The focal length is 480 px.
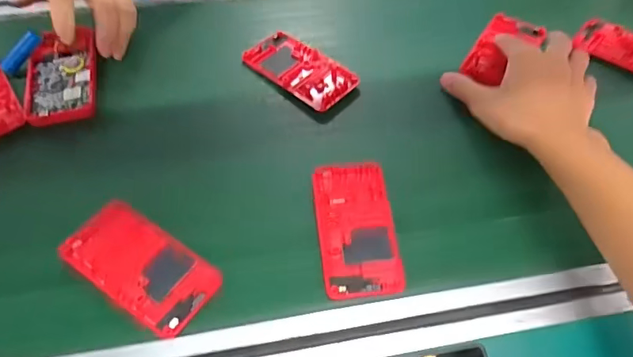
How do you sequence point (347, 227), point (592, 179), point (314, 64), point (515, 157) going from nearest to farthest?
point (592, 179) → point (347, 227) → point (515, 157) → point (314, 64)

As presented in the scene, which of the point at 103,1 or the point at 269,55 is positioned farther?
the point at 269,55

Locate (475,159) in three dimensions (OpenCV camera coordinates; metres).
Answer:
(0.152, -0.018, 0.459)

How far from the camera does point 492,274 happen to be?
1.450 ft

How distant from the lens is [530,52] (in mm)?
437

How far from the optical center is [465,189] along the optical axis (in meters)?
0.457

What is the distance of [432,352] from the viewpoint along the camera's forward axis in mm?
335

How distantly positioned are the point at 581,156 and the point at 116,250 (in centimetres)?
36.4

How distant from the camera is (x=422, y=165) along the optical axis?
0.477m

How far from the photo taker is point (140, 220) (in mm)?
404

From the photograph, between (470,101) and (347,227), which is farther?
(470,101)

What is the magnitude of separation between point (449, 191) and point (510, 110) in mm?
97

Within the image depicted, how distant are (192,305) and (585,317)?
0.299 metres

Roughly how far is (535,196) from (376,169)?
5.76 inches

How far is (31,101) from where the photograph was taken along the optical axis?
48.3 centimetres

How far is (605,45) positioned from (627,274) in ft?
1.033

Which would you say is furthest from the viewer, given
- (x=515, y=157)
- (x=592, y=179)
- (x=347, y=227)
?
(x=515, y=157)

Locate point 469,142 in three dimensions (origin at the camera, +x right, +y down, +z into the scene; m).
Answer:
(0.149, -0.035, 0.466)

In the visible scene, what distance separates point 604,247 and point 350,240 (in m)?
0.184

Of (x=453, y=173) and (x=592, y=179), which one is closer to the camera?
(x=592, y=179)

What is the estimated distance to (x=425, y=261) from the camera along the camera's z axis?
18.15 inches

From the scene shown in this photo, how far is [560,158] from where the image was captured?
36.1 centimetres

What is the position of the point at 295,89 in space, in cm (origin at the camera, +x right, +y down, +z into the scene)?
(-2.1, -9.0, 49.1)
